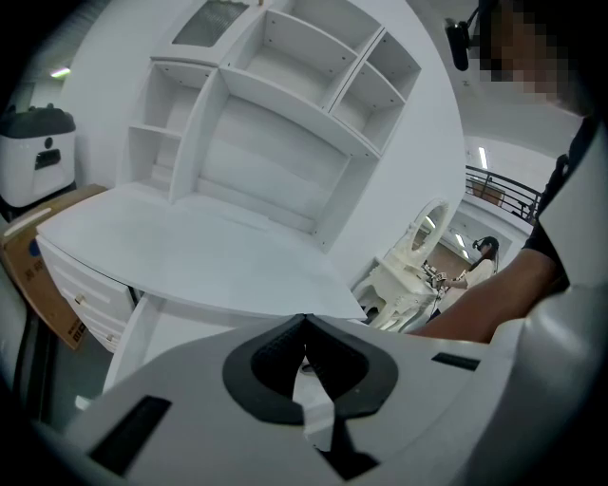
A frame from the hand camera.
Question: What's the z-distance of the point at (396, 289) from the camera (cm)?
Answer: The camera sees the point at (396, 289) at a depth of 95.8 centimeters.

Question: What is the depth value of the point at (192, 262) (cm)?
Answer: The distance between the lens and the point at (192, 262) is 28.5 centimeters.

Question: How much distance separates the camera from the point at (223, 318) (cm)?
Answer: The photo places the point at (223, 318) at a depth of 33.5 centimeters.

Question: Along the viewing direction, how far away is the point at (256, 211) (cm)?
Answer: Measured from the camera, the point at (256, 211) is 73.7 centimeters away.

Question: Need depth of the point at (194, 231) from the camera. [cm]
Answer: Along the camera's viewing axis, the point at (194, 231) is 37.6 centimeters out.

Question: Length of the straight line joining the point at (194, 231) and the point at (256, 211) (cm)?
Answer: The vector from the point at (194, 231) to the point at (256, 211) has a length of 39.4 centimeters.

